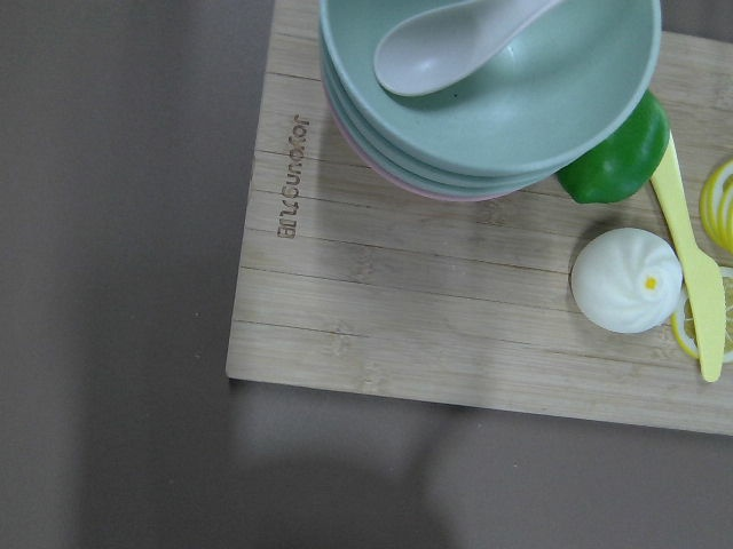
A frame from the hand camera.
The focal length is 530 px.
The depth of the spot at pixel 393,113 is 9.5 in.
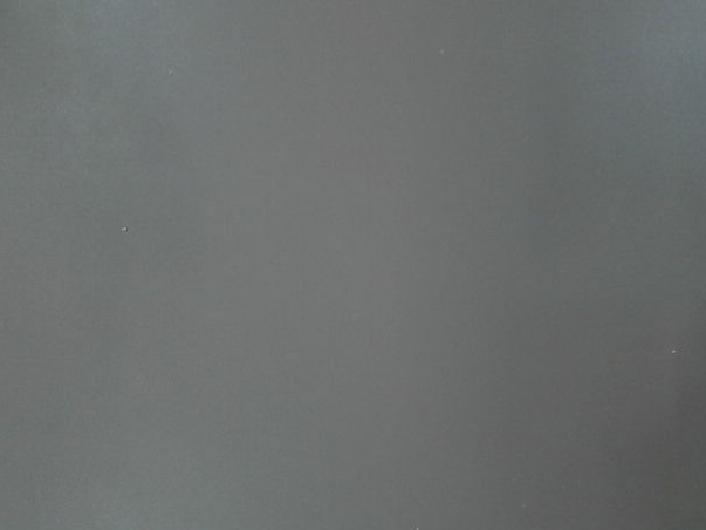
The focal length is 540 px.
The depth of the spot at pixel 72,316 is 13.8 in.
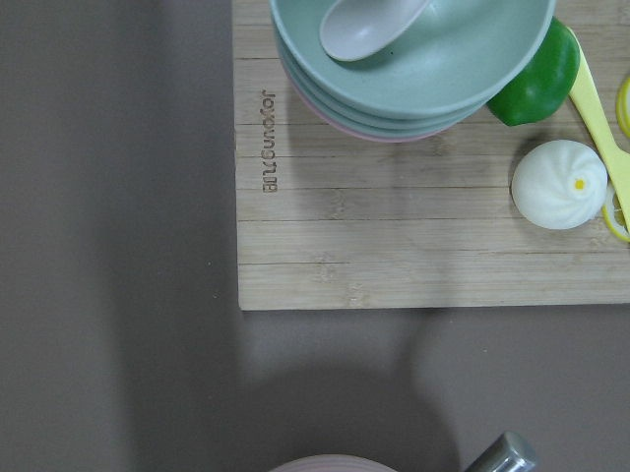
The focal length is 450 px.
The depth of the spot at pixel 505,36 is 9.1 in.
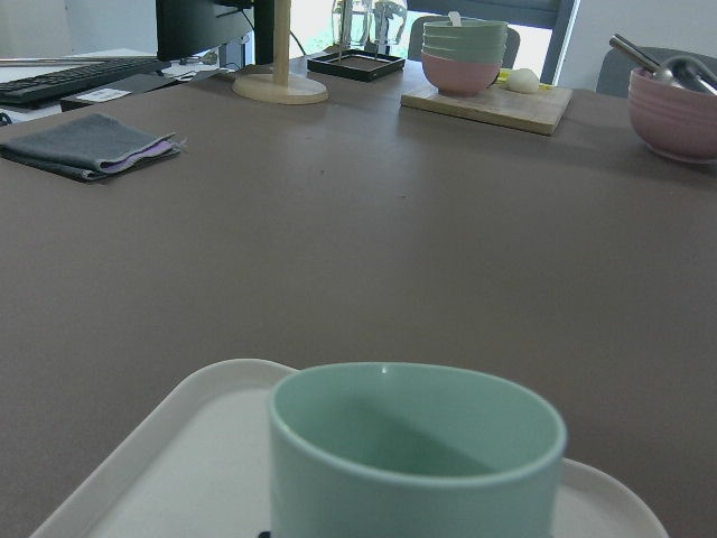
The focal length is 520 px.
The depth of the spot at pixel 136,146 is 20.6 in.
